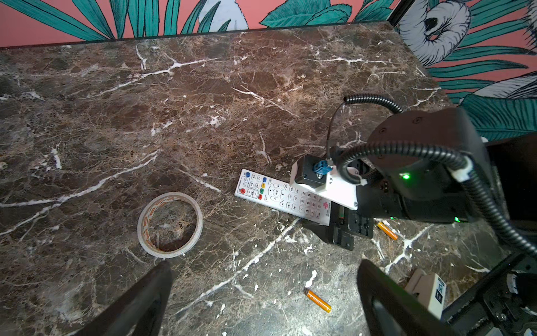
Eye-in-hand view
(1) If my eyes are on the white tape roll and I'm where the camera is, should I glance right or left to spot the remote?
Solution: right
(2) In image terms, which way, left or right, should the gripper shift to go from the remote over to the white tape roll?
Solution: left
